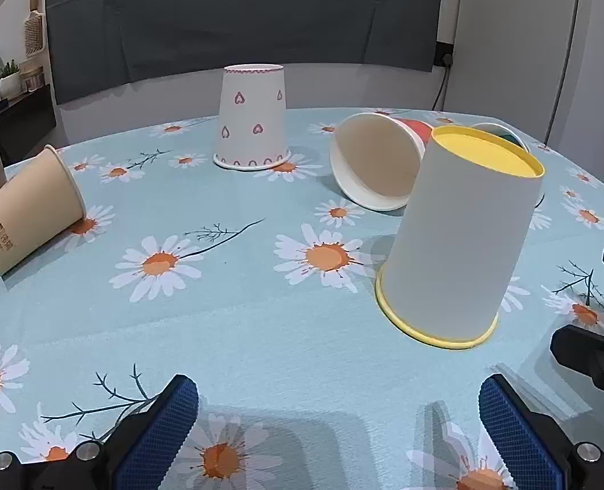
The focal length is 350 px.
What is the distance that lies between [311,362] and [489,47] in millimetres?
1057

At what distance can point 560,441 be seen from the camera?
0.187 ft

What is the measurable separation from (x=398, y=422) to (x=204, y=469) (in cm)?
8.0

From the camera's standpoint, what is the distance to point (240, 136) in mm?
294

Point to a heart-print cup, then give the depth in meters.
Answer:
(253, 117), 0.286 meters

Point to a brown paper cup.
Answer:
[25,208]

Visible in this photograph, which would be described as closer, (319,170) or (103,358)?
(103,358)

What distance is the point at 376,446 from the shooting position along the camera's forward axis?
11.7 centimetres

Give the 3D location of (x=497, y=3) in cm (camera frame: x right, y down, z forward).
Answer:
(52.7, -71.8, 71.2)

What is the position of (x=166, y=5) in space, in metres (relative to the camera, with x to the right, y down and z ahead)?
(-0.365, -0.629, 0.707)

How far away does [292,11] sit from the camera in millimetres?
804

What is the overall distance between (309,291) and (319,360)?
0.148ft

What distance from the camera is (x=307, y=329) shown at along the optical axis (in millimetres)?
165

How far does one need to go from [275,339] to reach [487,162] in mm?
121

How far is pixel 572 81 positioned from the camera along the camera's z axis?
569mm

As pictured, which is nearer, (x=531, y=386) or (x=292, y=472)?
(x=292, y=472)

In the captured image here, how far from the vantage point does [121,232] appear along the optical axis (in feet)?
0.761

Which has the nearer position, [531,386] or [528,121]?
[531,386]

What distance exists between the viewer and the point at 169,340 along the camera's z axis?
15.8 cm
